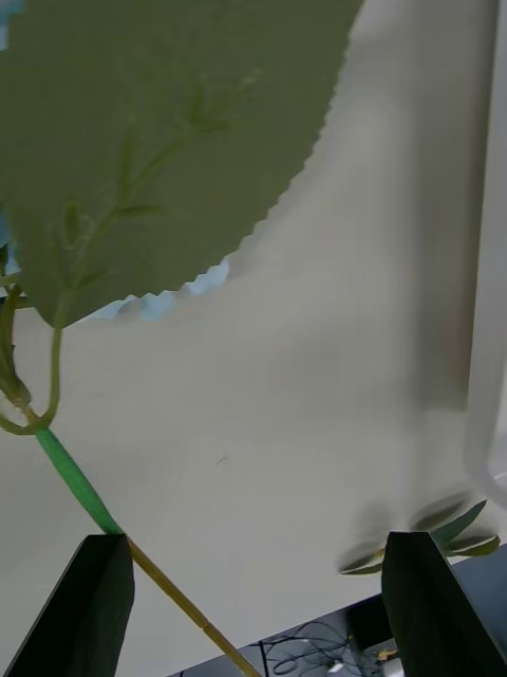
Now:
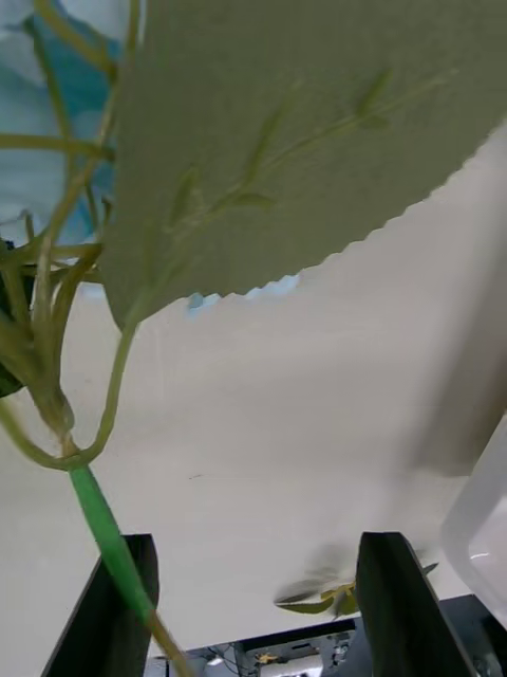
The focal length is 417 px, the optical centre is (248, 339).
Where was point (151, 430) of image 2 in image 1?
[167, 426]
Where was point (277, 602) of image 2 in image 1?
[341, 570]
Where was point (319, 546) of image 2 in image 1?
[361, 506]
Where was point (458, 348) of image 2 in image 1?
[416, 289]
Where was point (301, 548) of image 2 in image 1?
[344, 511]
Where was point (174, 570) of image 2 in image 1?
[233, 554]
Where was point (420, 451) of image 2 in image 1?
[421, 393]
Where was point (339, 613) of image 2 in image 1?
hidden
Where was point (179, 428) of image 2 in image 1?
[190, 420]
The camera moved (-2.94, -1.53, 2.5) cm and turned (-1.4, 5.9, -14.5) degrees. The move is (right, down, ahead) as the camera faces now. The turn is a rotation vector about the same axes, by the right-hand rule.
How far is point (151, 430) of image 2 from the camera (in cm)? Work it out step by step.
In image 1: (167, 426)
Lens distortion: small
Without the rotation = (167, 426) rotated by (1.4, -5.9, 14.5) degrees = (104, 389)
Parallax in x = 104 - 151 = -47 px
Pixels from centre = 104 - 248 = -144 px
Depth = (focal length * move right - pixels from centre * move ahead) / parallax = (417 * (-2.94) - (-144) * 2.5) / (-47) = (-1225.98 - (-360)) / (-47) = -865.98 / (-47) = 18.4 cm
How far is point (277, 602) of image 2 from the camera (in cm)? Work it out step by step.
In image 1: (341, 570)
Lens distortion: small
Without the rotation = (341, 570) rotated by (1.4, -5.9, 14.5) degrees = (239, 565)
Parallax in x = 239 - 277 = -38 px
Pixels from centre = 239 - 248 = -9 px
Depth = (focal length * move right - pixels from centre * move ahead) / parallax = (417 * (-2.94) - (-9) * 2.5) / (-38) = (-1225.98 - (-22.5)) / (-38) = -1203.48 / (-38) = 31.7 cm
